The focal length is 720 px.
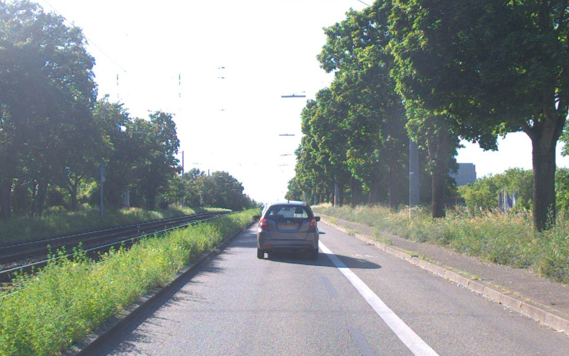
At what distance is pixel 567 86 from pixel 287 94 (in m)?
30.8

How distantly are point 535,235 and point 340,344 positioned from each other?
35.3ft

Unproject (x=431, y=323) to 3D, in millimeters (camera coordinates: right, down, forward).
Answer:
(1916, 1799, 9253)

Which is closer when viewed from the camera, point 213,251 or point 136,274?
point 136,274

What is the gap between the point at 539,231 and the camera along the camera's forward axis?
708 inches

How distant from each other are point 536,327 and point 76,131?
4981cm

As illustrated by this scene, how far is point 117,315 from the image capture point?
8.70 meters

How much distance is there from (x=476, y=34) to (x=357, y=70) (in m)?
29.7

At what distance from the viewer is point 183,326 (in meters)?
8.71

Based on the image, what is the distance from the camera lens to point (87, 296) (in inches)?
325

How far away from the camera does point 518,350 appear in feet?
25.2

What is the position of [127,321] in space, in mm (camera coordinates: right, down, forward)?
(-1874, 1627, 8553)

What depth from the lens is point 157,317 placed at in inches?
373

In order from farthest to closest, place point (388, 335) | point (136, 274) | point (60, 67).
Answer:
point (60, 67)
point (136, 274)
point (388, 335)

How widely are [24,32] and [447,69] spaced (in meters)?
34.5

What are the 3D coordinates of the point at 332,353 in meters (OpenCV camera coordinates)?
(0.49, 1.71, 7.31)

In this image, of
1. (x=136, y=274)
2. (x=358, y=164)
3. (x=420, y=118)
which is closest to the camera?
(x=136, y=274)

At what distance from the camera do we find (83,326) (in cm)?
710

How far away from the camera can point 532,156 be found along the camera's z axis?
1869 cm

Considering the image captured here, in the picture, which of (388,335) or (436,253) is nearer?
(388,335)

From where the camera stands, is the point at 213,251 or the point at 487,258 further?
the point at 213,251

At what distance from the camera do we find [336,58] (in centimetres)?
4269

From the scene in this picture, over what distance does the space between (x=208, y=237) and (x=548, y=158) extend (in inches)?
369
